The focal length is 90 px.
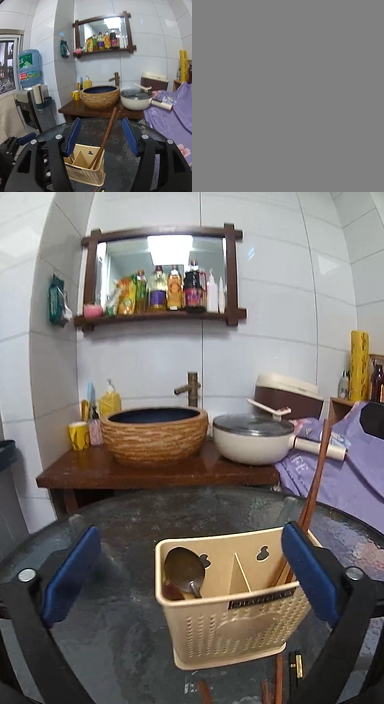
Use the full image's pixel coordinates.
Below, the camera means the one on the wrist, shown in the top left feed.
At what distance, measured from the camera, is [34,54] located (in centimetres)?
70.8

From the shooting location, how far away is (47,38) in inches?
29.41

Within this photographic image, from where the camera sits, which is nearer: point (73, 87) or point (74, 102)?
point (74, 102)

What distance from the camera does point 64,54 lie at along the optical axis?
2.852 feet

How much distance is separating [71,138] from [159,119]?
2.210 ft

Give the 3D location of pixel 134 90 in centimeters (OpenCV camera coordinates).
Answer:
(35.1, -5.2, 77.5)

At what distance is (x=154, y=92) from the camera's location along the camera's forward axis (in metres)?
0.692

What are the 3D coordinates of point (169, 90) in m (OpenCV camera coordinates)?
(0.928, -0.071, 0.872)

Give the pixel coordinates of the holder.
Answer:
[85, 172]

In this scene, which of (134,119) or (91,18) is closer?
(134,119)

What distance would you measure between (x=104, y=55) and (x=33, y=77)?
0.847 metres

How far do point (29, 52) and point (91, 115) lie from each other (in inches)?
34.44

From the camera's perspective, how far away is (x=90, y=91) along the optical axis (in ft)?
3.301

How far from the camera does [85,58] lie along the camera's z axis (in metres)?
1.105

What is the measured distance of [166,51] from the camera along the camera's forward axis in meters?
0.748

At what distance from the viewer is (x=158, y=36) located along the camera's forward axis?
718 millimetres

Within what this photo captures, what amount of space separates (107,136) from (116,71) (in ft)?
3.133

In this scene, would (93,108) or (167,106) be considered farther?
(93,108)
